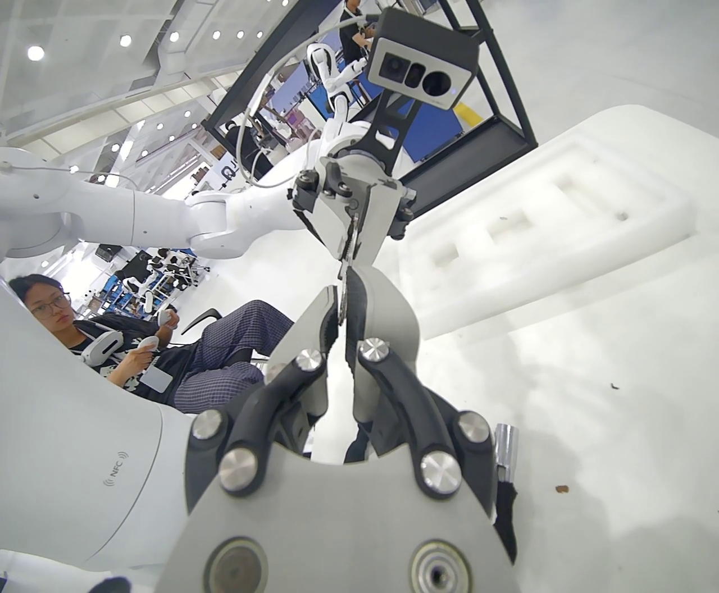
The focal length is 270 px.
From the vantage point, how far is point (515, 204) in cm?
35.3

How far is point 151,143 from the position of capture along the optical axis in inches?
199.34

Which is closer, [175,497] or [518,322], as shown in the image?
[518,322]

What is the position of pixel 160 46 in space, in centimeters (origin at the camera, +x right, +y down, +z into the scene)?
(-312.7, -412.4, 418.1)

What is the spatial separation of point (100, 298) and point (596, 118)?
4.816 metres

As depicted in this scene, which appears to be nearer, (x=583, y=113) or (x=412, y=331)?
(x=412, y=331)

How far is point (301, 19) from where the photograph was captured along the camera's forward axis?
2.254 ft

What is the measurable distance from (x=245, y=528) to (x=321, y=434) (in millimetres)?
382

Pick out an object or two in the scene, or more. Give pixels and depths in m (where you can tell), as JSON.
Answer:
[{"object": "thin blade", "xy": [346, 264]}, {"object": "white foam tray", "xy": [568, 206], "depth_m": 0.298}]

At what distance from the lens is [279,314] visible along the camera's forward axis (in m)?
1.108

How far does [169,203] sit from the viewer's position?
0.437 m

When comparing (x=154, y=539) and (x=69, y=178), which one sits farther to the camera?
(x=69, y=178)

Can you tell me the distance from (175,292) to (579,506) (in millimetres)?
4407

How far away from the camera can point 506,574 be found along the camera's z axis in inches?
1.69

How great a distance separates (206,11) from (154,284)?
482.1 cm

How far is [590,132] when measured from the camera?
366 mm

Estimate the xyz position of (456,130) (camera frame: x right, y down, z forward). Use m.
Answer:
(0.865, -1.266, 2.056)

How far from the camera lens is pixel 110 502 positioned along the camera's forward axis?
285mm
